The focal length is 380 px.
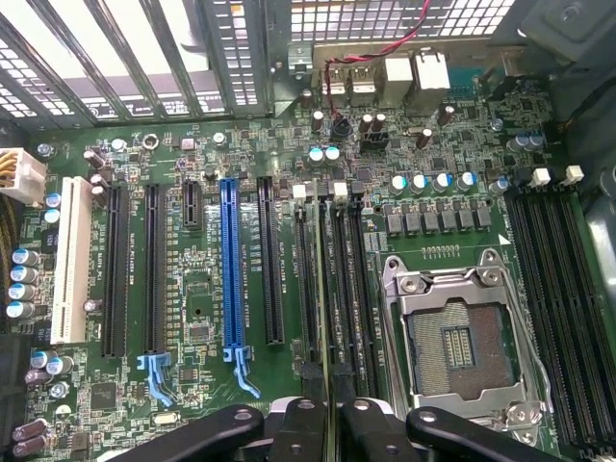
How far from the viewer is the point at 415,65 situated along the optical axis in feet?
0.69

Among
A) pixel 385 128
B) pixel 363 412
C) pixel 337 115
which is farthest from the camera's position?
pixel 385 128

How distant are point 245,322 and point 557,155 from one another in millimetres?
211

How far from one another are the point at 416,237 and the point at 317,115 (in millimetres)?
89

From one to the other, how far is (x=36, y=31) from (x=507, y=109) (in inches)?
9.93

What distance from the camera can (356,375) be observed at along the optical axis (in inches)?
7.51

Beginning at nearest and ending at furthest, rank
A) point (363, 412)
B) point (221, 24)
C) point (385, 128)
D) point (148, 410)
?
1. point (363, 412)
2. point (221, 24)
3. point (148, 410)
4. point (385, 128)

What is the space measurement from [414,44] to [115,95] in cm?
16.3

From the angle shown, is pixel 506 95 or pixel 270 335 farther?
pixel 506 95

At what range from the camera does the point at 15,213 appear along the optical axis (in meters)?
0.20

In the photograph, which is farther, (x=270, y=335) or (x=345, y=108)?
(x=345, y=108)

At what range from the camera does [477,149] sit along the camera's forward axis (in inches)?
9.01

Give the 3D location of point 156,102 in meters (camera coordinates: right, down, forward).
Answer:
(-0.083, -0.073, 0.207)

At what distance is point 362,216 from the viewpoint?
0.21 metres

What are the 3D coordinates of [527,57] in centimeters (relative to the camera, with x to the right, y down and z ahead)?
(12.9, -10.4, 21.9)

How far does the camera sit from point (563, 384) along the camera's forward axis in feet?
0.64

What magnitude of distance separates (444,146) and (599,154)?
0.08 meters

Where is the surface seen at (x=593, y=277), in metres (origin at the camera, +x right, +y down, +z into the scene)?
(0.162, 0.024, 0.212)

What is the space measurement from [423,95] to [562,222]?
0.11 m

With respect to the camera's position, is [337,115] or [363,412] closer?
[363,412]

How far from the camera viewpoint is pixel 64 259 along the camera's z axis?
7.45 inches

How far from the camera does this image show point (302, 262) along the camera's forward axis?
8.07 inches

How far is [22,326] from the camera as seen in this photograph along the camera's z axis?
0.19 meters
